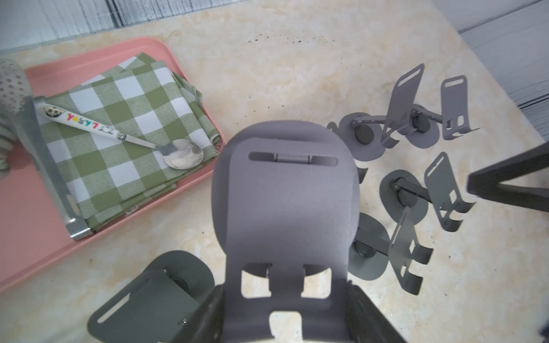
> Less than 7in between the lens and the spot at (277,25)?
No
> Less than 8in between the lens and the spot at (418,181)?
No
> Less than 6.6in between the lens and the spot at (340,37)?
No
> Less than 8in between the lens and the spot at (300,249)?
Yes
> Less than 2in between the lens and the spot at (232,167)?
No
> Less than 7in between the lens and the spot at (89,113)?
No
